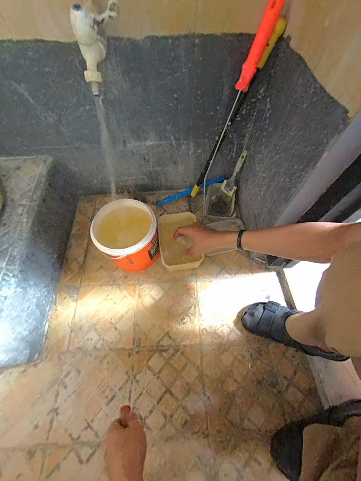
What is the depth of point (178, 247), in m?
0.628
